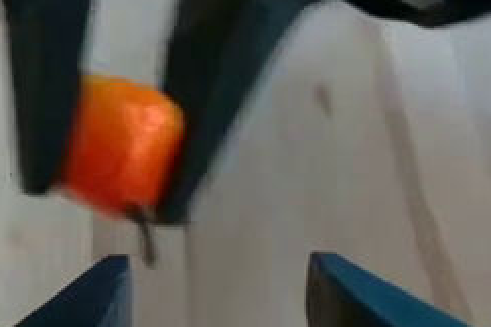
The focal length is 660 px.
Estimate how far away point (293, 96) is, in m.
0.368
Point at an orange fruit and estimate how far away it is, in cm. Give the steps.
Pixel: (126, 137)
Edge pixels: (107, 211), (139, 83)
Apparent size = √((139 − 107)² + (211 − 83)²) = 132 px
True size ≈ 2.7 cm
Distance = focal length × true size ÷ apparent size = 660 × 2.7 ÷ 132 = 13.5 cm
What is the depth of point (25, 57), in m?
0.129
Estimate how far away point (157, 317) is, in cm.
29.3
